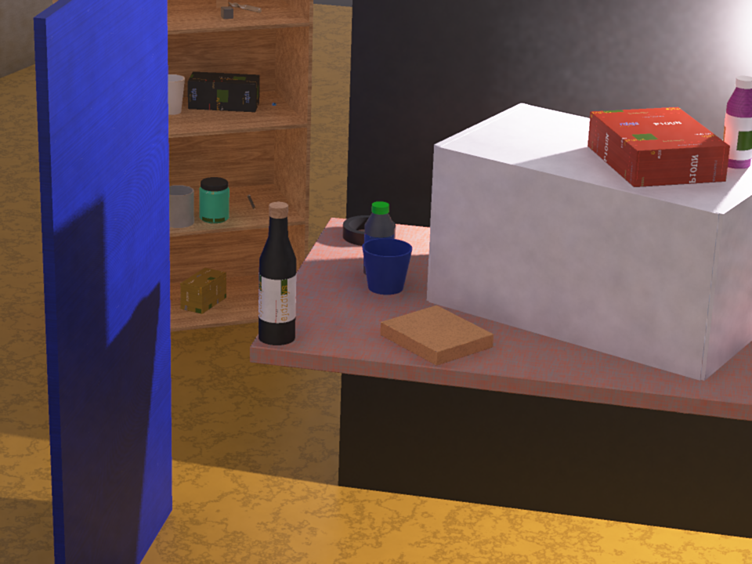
Which of pixel (x=409, y=218) and pixel (x=611, y=131) is at the front, depth-wise?
pixel (x=611, y=131)

which is deeper the bottle at (x=739, y=124) or pixel (x=135, y=529)
pixel (x=135, y=529)

How distant is the bottle at (x=739, y=124) from pixel (x=135, y=529) in metres? Roughly is fine.
~1.4 metres

How far back from the lens is the box at (x=436, y=334) in metres? Roughly is fine.
~3.0 metres

Which is nearer in depth, pixel (x=2, y=254) or pixel (x=444, y=169)?
pixel (x=444, y=169)

